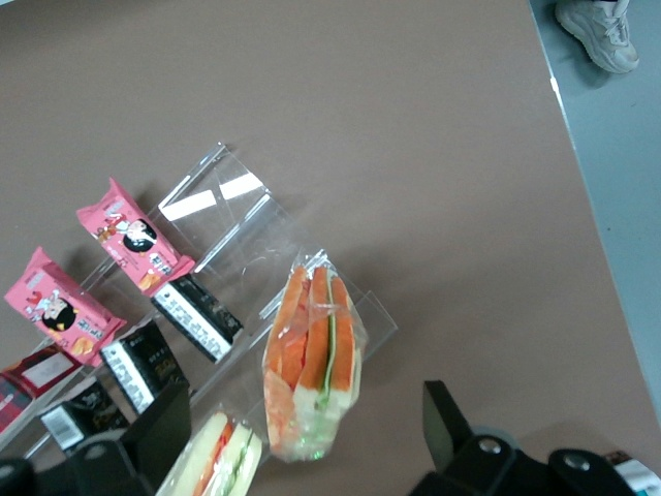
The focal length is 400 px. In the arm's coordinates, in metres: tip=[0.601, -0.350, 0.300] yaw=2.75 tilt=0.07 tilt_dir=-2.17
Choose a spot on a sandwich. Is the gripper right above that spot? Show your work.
Sandwich: pixel (315, 361)
Where the gripper would land: (317, 328)
Error right in the image ≈ 0.000 m
Error up in the image ≈ -0.013 m
Image right, in the arm's axes = (cos(yaw), sin(yaw)) = (cos(2.75), sin(2.75)) = (-0.924, 0.382)
Image up, in the arm's axes = (-sin(yaw), cos(yaw)) = (-0.382, -0.924)
Move = error right × image right + error up × image up = 0.000 × (-0.924, 0.382) + (-0.013) × (-0.382, -0.924) = (0.005, 0.012) m
Goal = tip + move = (0.601, -0.350) + (0.005, 0.012) = (0.606, -0.338) m
Distance to move = √(0.005² + 0.012²) = 0.013 m
Lined up (within 0.02 m)? 0.013 < 0.02, so yes
